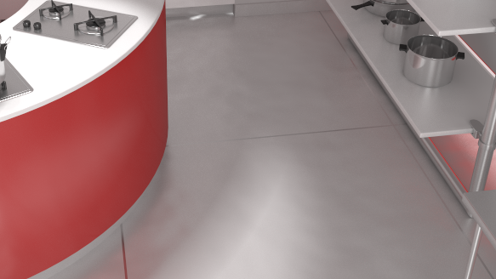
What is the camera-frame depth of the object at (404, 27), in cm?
402.6
